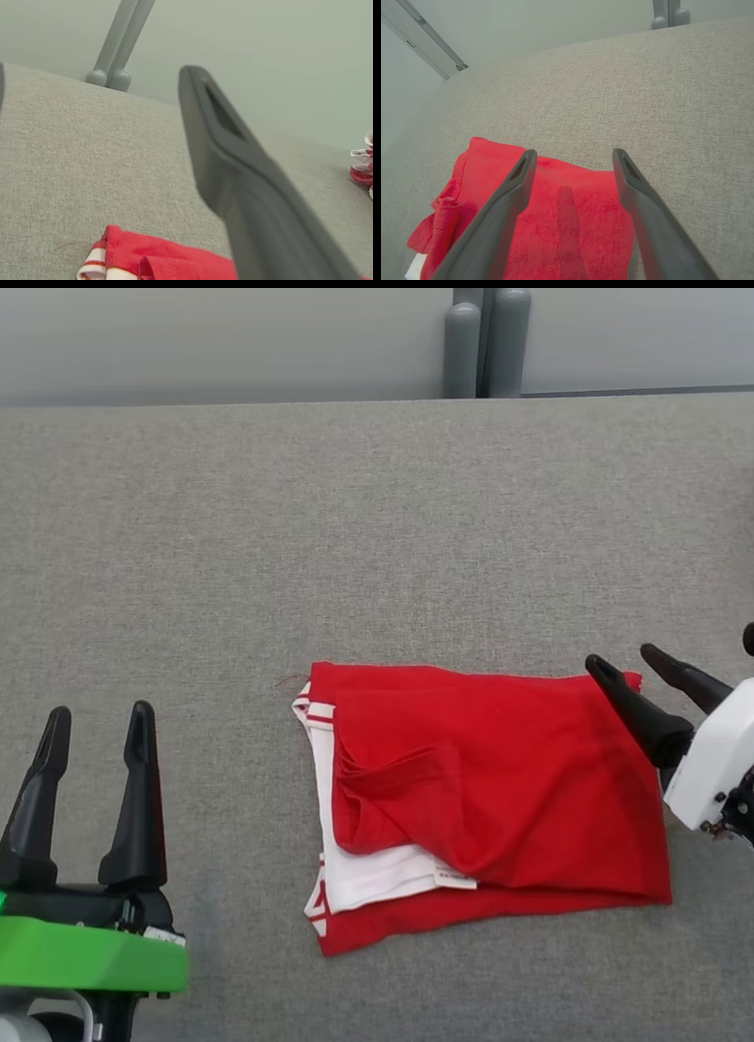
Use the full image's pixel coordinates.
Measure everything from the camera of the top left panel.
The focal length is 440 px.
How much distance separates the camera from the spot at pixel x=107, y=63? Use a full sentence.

Seen from the camera, the spot at pixel x=107, y=63 lies at a depth of 79.7 cm.

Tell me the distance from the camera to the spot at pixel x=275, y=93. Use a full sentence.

In this image, the depth of the spot at pixel x=275, y=93 is roughly 99.0 cm.

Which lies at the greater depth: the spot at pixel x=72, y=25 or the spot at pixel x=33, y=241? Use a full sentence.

Between the spot at pixel x=33, y=241 and the spot at pixel x=72, y=25, the one that lies farther from the camera is the spot at pixel x=72, y=25.

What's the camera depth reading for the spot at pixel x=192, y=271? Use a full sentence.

The distance between the camera and the spot at pixel x=192, y=271 comes out to 27.2 cm.

